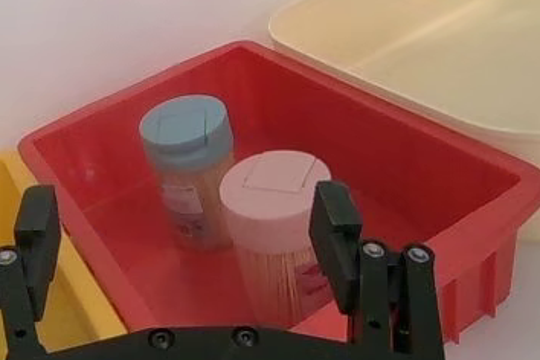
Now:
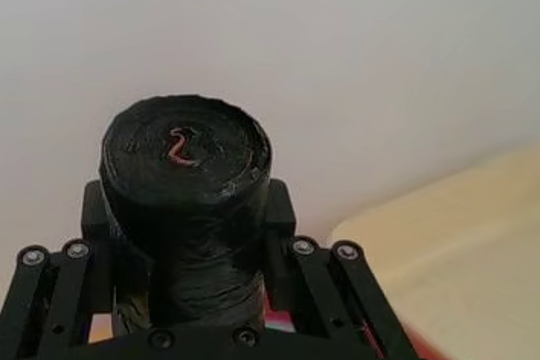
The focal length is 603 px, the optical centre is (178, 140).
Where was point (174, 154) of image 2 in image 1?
moved
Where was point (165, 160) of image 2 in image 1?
moved
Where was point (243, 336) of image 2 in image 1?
on the gripper
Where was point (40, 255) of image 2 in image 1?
on the gripper
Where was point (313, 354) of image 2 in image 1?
on the gripper
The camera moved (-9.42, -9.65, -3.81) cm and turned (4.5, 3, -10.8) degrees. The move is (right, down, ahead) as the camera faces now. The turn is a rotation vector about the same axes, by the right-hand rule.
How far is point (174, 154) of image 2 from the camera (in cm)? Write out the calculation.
Same point in image 1: it moved, so can't triangulate
Depth ≈ 15.8 cm
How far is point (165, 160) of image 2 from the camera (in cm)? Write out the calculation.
Same point in image 1: it moved, so can't triangulate
Depth ≈ 15.7 cm
